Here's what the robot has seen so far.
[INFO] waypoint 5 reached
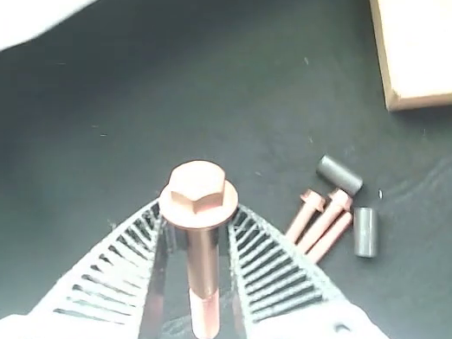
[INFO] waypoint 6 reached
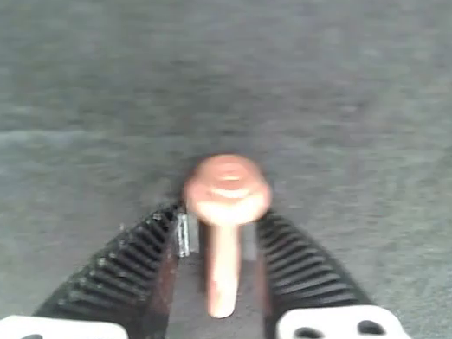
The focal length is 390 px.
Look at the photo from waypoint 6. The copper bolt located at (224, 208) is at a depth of eleven centimetres.
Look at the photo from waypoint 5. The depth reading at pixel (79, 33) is thirty-five centimetres.
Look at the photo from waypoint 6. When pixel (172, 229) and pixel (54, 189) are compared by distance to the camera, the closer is pixel (172, 229).
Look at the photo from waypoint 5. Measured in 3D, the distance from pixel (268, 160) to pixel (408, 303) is fourteen centimetres.
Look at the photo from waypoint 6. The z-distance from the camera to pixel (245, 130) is twelve centimetres.
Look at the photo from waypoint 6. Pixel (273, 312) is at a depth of eight centimetres.
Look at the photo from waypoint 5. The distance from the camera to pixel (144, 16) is thirty-five centimetres.
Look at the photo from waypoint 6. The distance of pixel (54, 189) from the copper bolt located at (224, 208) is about six centimetres.
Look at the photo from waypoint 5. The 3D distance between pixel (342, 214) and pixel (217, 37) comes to eighteen centimetres.
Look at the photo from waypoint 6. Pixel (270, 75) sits eleven centimetres from the camera.
